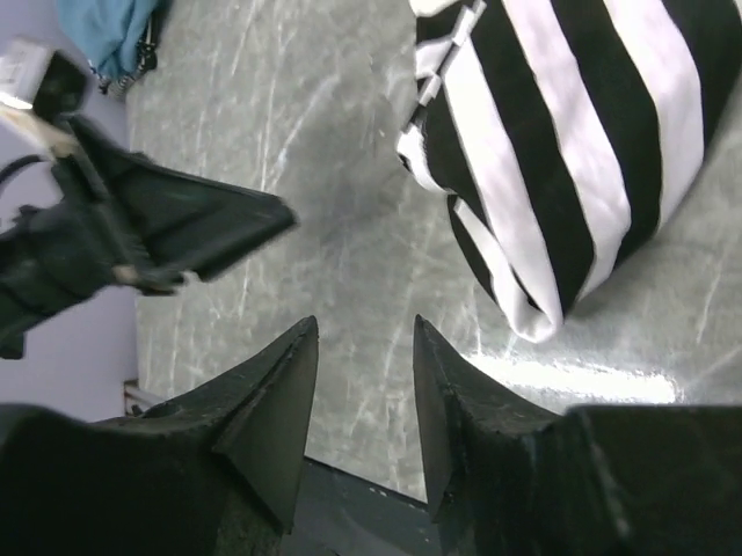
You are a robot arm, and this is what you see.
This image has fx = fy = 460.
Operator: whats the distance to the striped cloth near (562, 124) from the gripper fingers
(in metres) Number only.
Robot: 0.121
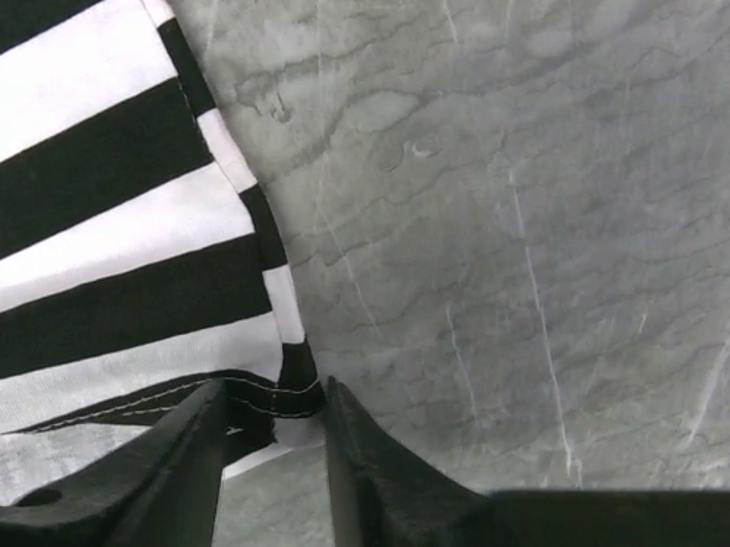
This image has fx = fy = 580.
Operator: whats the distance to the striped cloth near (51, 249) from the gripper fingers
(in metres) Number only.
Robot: 0.066
